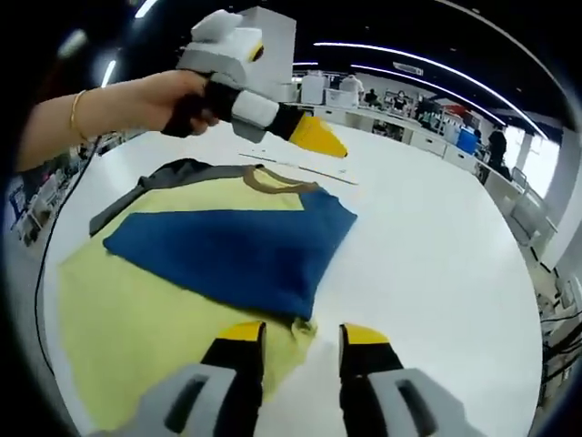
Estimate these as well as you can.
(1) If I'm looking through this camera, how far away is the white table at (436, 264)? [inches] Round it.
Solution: 8
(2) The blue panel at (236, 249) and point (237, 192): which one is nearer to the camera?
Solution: blue panel at (236, 249)
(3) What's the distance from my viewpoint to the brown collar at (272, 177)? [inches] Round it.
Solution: 12
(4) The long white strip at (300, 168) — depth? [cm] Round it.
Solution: 36
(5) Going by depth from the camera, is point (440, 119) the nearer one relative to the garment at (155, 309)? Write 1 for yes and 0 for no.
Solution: 0
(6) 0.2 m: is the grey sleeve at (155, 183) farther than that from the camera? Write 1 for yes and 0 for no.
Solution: 1
